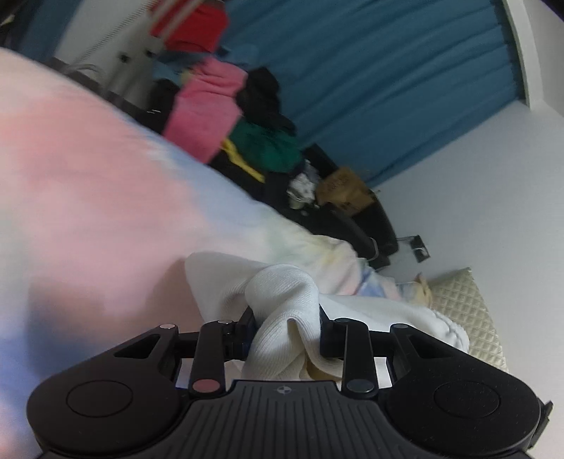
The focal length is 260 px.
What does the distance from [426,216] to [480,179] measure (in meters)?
0.496

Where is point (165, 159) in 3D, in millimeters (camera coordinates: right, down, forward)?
(-236, -164, 455)

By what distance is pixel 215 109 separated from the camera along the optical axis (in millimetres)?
1027

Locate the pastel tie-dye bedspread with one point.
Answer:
(106, 198)

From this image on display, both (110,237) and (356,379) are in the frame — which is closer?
(356,379)

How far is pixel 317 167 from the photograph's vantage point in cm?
176.3

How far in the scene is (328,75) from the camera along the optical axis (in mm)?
1346

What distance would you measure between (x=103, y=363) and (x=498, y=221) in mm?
1769

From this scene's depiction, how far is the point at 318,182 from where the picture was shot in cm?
169.8

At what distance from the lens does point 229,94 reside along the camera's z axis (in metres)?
1.108

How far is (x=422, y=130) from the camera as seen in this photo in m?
1.643

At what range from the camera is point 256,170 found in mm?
1116

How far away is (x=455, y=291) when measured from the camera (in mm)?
1190

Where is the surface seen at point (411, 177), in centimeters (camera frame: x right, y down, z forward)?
(95.6, -50.5, 178.7)

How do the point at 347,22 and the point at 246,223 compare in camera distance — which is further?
the point at 347,22

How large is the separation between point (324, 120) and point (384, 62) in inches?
22.69

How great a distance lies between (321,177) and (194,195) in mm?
1418

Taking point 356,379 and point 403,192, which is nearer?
point 356,379
